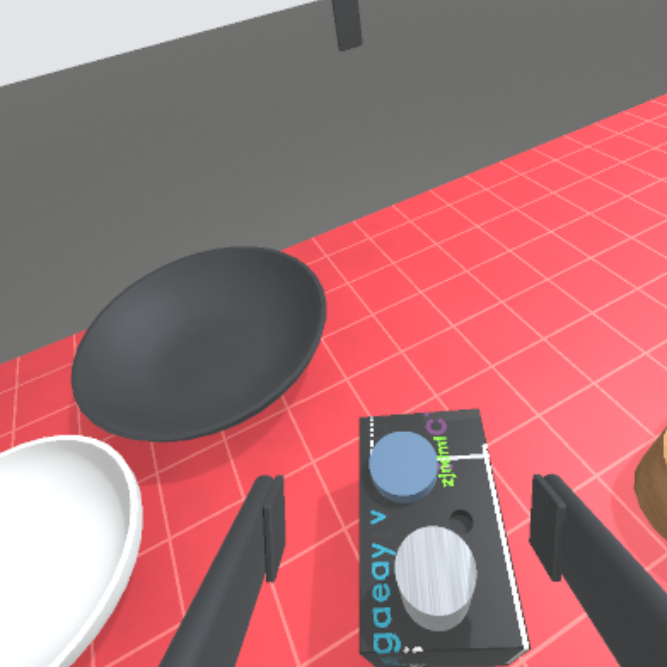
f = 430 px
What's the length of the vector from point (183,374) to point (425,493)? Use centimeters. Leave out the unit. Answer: 19.8
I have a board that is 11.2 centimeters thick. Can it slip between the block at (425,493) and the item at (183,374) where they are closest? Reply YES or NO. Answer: NO.
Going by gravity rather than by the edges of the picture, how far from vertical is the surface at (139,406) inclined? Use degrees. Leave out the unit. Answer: 54
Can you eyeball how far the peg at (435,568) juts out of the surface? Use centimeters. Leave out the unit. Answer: 2.8
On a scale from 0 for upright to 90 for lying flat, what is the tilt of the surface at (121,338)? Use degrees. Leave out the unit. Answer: 42
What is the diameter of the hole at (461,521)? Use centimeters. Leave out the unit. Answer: 0.9
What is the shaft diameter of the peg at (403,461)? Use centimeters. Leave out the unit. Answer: 2.6
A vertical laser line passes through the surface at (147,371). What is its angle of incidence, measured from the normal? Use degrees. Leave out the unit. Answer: 28
